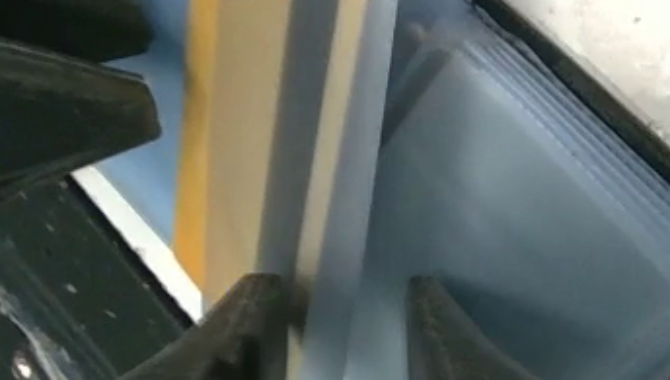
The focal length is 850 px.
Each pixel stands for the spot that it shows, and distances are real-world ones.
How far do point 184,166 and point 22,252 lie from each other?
0.114 meters

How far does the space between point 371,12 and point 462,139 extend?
26 mm

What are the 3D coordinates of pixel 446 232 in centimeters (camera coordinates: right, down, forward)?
(1.9, 0.7, 14.2)

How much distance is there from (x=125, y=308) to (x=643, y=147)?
16.3 centimetres

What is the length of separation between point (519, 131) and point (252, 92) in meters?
0.048

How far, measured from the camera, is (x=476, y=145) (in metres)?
0.135

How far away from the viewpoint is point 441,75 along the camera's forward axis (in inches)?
5.39

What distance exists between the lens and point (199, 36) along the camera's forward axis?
161 millimetres

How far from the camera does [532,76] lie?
0.131 m

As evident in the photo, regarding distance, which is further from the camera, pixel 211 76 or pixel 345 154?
pixel 211 76

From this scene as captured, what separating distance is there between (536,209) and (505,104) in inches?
0.68

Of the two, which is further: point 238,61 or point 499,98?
point 238,61

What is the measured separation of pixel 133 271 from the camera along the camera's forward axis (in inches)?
9.20

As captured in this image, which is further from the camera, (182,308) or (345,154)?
(182,308)

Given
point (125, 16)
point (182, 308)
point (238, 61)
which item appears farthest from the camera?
point (182, 308)

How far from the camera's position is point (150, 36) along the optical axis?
0.581ft

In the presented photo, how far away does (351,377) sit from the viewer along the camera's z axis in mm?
170

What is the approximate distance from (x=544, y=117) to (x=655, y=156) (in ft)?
0.058

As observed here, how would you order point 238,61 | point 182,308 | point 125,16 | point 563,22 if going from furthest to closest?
point 182,308 > point 125,16 > point 238,61 > point 563,22

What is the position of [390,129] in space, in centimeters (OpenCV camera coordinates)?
(1.0, -1.0, 14.4)

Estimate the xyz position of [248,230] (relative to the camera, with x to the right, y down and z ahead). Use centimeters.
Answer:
(-1.6, 0.8, 16.3)

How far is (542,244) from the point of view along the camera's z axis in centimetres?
13.3

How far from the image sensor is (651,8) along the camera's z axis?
12.1 cm
